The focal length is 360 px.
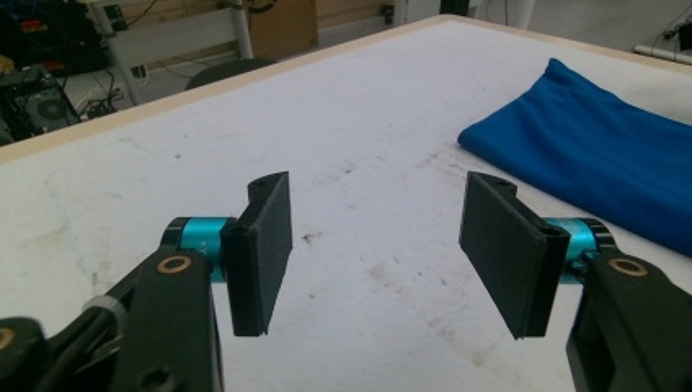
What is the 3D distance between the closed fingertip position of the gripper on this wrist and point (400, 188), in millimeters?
160

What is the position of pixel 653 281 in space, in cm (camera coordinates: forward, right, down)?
(6.6, 5.8, 1.6)

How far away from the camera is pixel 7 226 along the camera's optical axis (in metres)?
0.243

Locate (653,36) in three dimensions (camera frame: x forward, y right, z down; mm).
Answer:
(2412, 2105, -1092)

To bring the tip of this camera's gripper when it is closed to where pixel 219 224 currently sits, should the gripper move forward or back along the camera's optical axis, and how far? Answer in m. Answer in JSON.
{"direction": "back", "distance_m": 0.025}

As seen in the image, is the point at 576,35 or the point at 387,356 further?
the point at 576,35

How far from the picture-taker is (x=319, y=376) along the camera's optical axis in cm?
16.5

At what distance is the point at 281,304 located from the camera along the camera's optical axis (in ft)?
0.636

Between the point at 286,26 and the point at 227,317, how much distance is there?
2145 millimetres

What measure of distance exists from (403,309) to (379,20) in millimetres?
2733

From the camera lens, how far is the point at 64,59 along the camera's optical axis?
1594 mm

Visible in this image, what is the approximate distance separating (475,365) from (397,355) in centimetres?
3.7

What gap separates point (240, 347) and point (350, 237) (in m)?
0.091

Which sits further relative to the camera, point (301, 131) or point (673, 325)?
point (301, 131)

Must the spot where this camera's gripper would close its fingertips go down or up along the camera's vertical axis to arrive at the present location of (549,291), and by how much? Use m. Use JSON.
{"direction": "down", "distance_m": 0.019}

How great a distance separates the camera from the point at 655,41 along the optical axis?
234.1 centimetres

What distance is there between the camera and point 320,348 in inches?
6.87

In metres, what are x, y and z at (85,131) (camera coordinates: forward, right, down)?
(0.342, -0.254, -0.063)

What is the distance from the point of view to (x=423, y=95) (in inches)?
15.31

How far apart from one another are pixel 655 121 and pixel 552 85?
0.093 metres

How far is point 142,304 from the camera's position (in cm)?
6.1

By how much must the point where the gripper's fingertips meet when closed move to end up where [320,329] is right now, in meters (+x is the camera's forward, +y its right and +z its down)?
(0.071, -0.023, 0.067)

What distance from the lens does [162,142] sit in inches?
12.74

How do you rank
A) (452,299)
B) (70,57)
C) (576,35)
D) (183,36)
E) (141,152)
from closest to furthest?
(452,299) → (141,152) → (183,36) → (70,57) → (576,35)

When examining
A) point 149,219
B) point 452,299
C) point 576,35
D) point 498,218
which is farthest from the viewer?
point 576,35

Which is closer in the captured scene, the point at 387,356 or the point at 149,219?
the point at 387,356

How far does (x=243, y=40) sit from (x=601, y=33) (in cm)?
239.7
